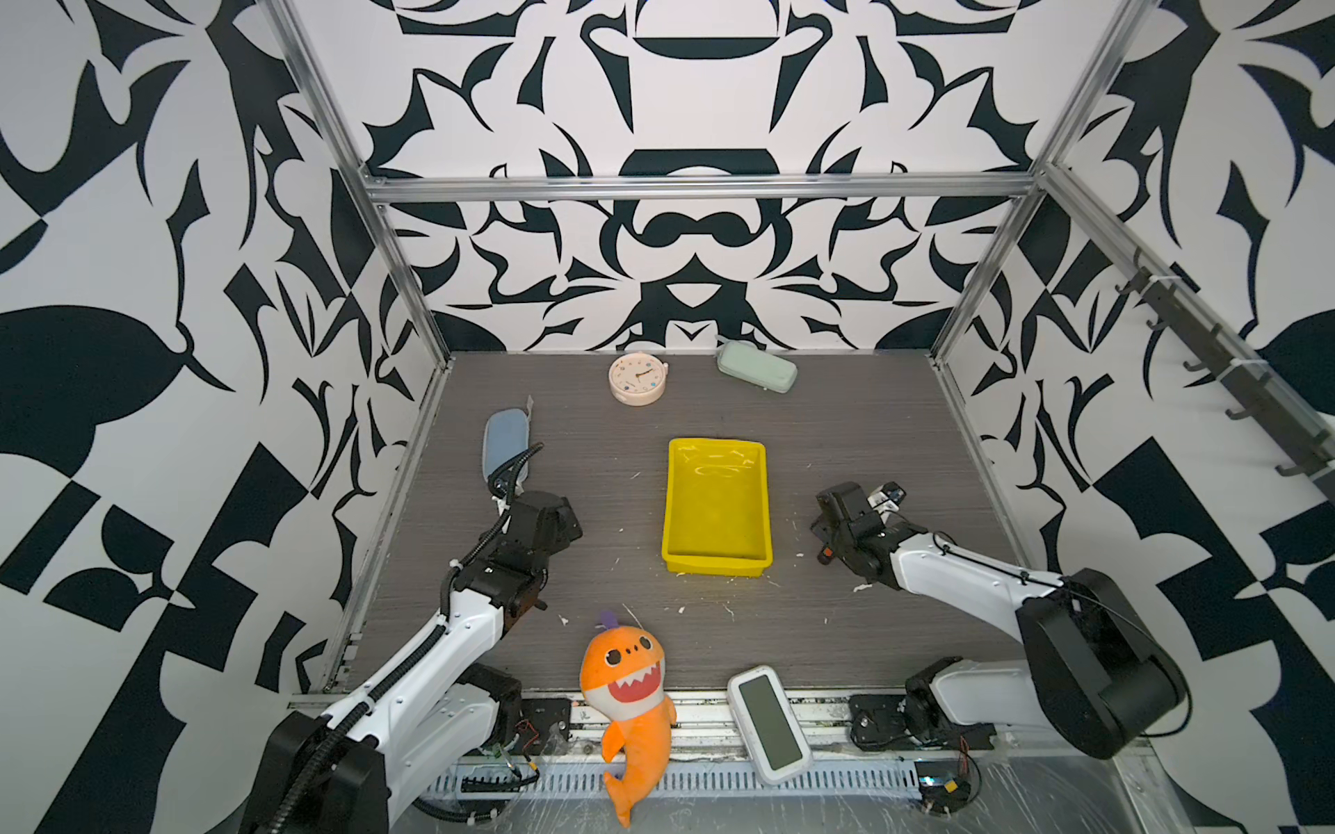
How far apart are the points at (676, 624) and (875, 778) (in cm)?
33.9
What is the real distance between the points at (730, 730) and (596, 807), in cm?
20.3
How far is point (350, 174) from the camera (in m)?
0.92
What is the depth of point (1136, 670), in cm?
43.7
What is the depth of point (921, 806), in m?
0.70
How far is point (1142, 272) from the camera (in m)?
0.71
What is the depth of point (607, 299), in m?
1.17
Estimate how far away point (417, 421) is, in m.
1.18
